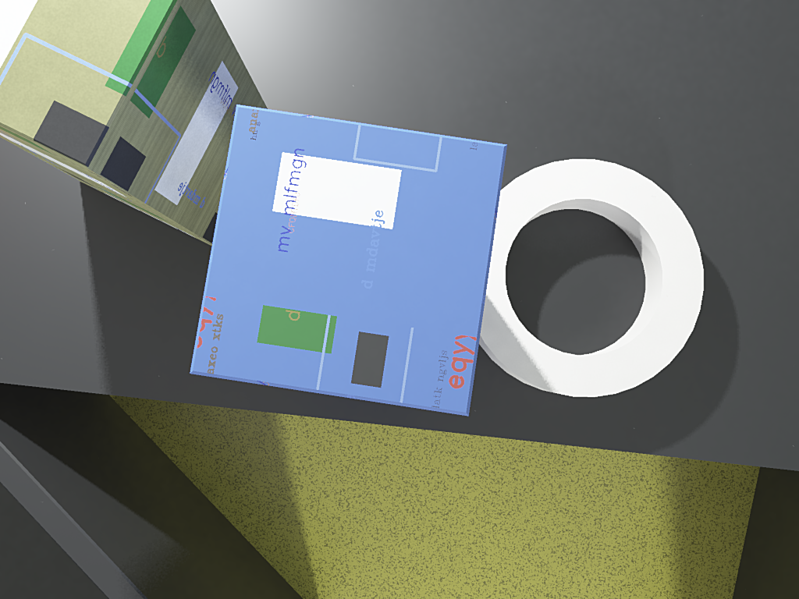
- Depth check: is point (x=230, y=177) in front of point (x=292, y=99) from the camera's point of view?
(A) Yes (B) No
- A
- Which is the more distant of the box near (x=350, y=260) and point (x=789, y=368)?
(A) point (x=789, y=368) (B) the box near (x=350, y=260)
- A
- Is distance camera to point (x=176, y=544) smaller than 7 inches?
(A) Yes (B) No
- B
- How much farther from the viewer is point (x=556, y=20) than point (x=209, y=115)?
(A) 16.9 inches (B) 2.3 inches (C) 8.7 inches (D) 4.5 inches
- D
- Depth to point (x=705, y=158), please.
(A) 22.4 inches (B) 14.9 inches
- B
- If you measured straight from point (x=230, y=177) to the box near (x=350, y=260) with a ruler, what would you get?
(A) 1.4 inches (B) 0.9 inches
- A
